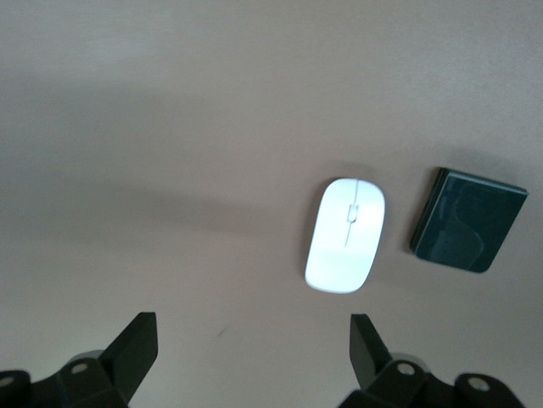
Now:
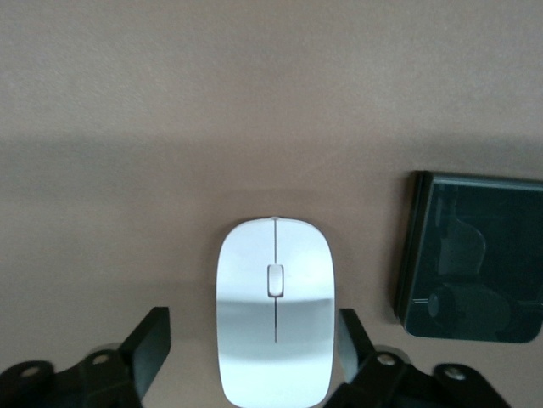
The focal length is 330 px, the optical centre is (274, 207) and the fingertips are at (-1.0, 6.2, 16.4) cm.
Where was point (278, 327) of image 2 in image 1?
[348, 237]
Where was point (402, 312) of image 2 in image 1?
[415, 245]
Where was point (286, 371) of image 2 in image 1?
[346, 263]
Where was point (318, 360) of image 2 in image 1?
[364, 260]
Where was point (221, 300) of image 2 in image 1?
[319, 218]
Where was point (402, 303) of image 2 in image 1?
[416, 241]
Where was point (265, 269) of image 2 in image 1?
[348, 206]
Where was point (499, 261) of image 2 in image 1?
[474, 225]
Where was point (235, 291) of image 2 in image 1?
[329, 214]
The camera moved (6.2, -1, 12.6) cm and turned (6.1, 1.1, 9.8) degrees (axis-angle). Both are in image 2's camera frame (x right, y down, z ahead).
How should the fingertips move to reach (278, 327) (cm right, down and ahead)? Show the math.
Same point in image 1: (348, 237)
Lens distortion: small
Corrected for the turn = (348, 237) rotated by (-6.1, -1.1, -9.8) degrees = (349, 260)
Shift in x = 349 - 278 = 71 px
Pixels from centre = 349 - 274 = 75 px
Depth = (focal length * move right - pixels from centre * move ahead) / shift = (330 * 6.2 - 75 * 12.6) / 71 = (2046 - 945) / 71 = 1101 / 71 = 15.5 cm
Right of the camera = (x - centre x) * depth / focal length = (278 - 274) * 15.5 / 330 = 0.2 cm
Down from the camera = (y - centre y) * depth / focal length = (327 - 207) * 15.5 / 330 = 5.6 cm
Offset = (right, down, depth) - fingertips = (0.2, 5.6, 15.5) - (-1.0, 6.2, 16.4) = (1.2, -0.6, -0.9) cm
Between the fingers? yes
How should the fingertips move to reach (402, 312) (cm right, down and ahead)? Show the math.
Same point in image 1: (415, 245)
Lens distortion: small
Corrected for the turn = (415, 245) rotated by (-6.1, -1.1, -9.8) degrees = (417, 256)
Shift in y = 256 - 312 = -56 px
Pixels from centre = 256 - 207 = 49 px
Depth = (focal length * move down - pixels from centre * move ahead) / shift = (330 * (-1) - 49 * 12.6) / (-56) = (-330 - 617.4) / (-56) = -947.4 / (-56) = 16.9 cm
Right of the camera = (x - centre x) * depth / focal length = (402 - 274) * 16.9 / 330 = 6.6 cm
Down from the camera = (y - centre y) * depth / focal length = (312 - 207) * 16.9 / 330 = 5.4 cm
Offset = (right, down, depth) - fingertips = (6.6, 5.4, 16.9) - (-1.0, 6.2, 16.4) = (7.6, -0.8, 0.5) cm
Between the fingers? no
